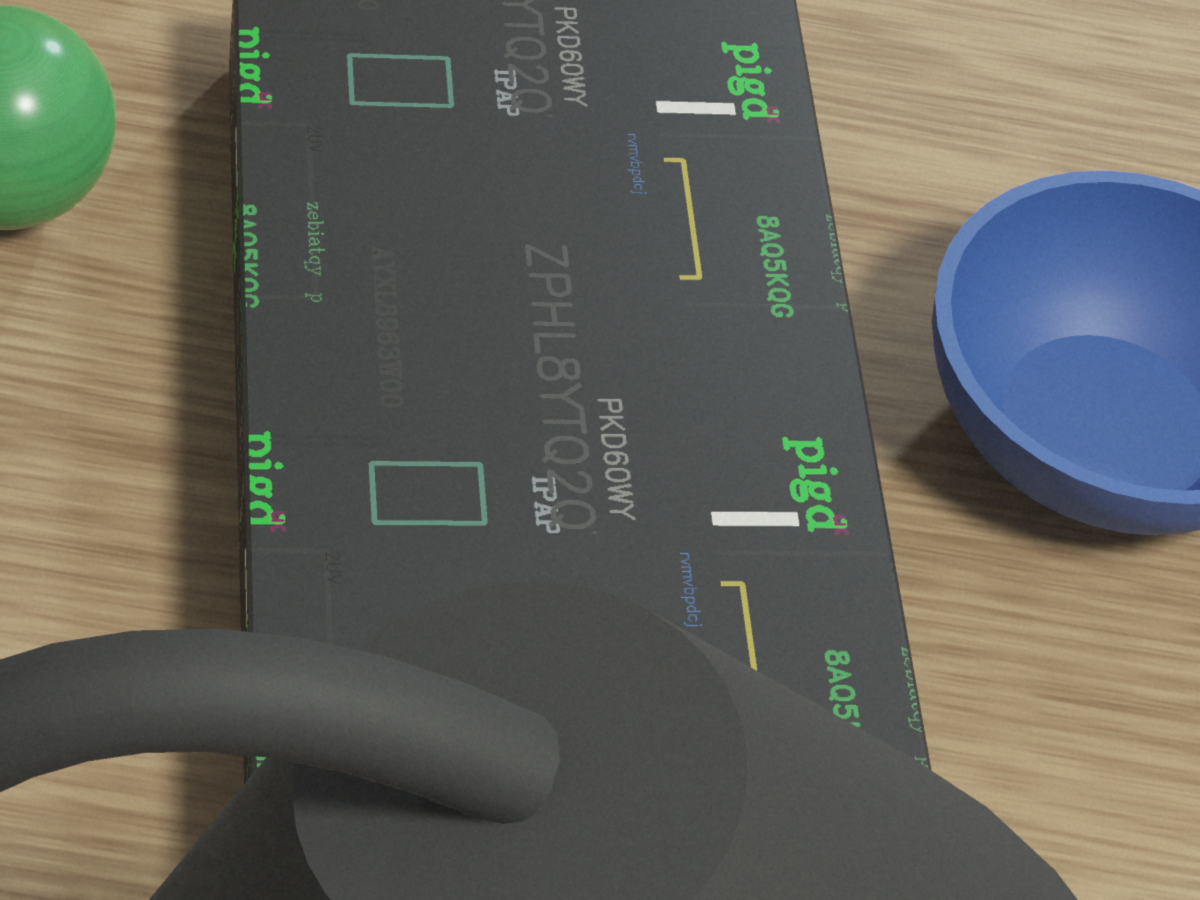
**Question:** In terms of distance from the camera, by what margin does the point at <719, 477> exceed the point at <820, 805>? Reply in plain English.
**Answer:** The point at <719, 477> is farther from the camera than the point at <820, 805> by 27.1 centimeters.

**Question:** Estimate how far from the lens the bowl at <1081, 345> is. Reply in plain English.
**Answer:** The bowl at <1081, 345> is at a depth of 61.2 centimeters.

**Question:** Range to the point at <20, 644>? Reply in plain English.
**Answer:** The depth at the point at <20, 644> is 54.2 centimeters.

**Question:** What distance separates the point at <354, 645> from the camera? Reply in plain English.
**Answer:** Along the camera's viewing axis, the point at <354, 645> is 51.9 centimeters out.

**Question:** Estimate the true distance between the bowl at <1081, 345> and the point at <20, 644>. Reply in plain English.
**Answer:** Straight-line distance, the bowl at <1081, 345> to the point at <20, 644>: 21.7 centimeters.

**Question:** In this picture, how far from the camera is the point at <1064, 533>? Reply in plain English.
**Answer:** Measured from the camera, the point at <1064, 533> is 58.8 centimeters away.

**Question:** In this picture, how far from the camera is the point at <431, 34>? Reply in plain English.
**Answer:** The point at <431, 34> has a depth from the camera of 60.8 centimeters.

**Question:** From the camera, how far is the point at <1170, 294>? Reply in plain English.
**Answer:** Measured from the camera, the point at <1170, 294> is 61.3 centimeters away.

